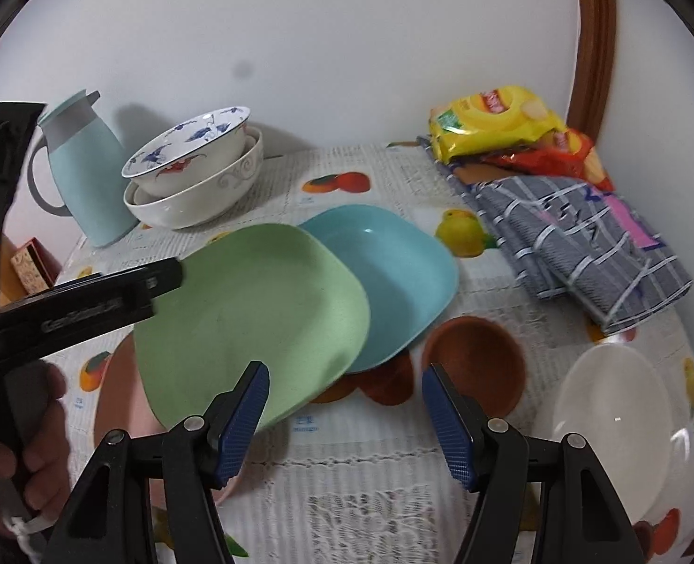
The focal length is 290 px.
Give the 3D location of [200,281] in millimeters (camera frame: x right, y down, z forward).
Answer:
(-108, -1, 196)

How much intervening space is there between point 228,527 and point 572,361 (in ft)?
0.933

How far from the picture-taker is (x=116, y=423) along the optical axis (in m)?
0.158

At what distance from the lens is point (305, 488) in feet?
0.476

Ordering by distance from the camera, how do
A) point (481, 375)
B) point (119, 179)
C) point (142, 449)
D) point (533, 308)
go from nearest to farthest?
point (142, 449)
point (481, 375)
point (533, 308)
point (119, 179)

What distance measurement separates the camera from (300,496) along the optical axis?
0.142 meters

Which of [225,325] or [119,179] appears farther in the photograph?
[119,179]

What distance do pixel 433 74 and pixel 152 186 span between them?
42.4 cm

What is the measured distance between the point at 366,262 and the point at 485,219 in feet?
0.449

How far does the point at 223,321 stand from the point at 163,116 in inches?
15.35

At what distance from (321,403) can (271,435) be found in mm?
41

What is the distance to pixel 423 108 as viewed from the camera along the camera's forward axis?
0.396 meters

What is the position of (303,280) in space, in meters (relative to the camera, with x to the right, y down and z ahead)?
(-0.030, -0.001, 0.195)

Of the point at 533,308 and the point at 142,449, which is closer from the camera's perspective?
the point at 142,449

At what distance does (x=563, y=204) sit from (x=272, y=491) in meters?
0.364

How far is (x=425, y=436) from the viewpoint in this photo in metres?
0.162

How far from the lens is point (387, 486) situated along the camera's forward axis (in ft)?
0.470

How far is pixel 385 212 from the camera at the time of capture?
253mm

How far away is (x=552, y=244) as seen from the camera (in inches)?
7.44

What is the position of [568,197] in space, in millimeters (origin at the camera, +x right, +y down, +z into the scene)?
(241, -96, 238)

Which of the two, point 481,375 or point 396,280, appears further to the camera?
point 396,280

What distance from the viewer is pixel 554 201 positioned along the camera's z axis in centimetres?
24.0

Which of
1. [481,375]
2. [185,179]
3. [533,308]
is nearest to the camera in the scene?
[481,375]
